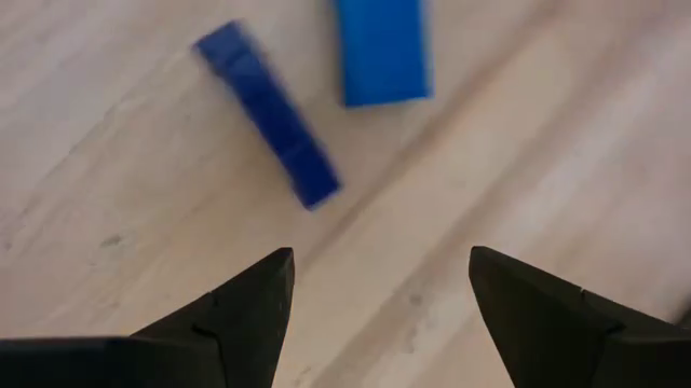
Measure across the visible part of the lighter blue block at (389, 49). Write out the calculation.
Physical size ~ 3.6 cm
Endpoints: (340, 54), (428, 46)
Size in the image = sqrt((428 - 340)**2 + (54 - 46)**2) = 88 px
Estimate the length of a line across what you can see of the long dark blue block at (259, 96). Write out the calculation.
Physical size ~ 6.2 cm
Endpoints: (215, 30), (327, 196)
Size in the image = sqrt((327 - 215)**2 + (196 - 30)**2) = 200 px
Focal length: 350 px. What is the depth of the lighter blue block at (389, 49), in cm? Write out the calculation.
Distance from the camera = focal length * physical size / size in the image = 350 * 3.6 / 88 = 14.3 cm
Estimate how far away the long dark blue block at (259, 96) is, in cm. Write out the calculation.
Distance from the camera = focal length * physical size / size in the image = 350 * 6.2 / 200 = 10.8 cm
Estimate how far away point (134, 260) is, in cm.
14.0
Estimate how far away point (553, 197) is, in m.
0.197
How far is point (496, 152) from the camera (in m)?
0.180
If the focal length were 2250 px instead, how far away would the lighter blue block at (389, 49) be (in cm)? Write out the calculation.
Distance from the camera = focal length * physical size / size in the image = 2250 * 3.6 / 88 = 92.0 cm
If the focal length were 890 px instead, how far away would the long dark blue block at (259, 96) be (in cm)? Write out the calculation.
Distance from the camera = focal length * physical size / size in the image = 890 * 6.2 / 200 = 27.6 cm
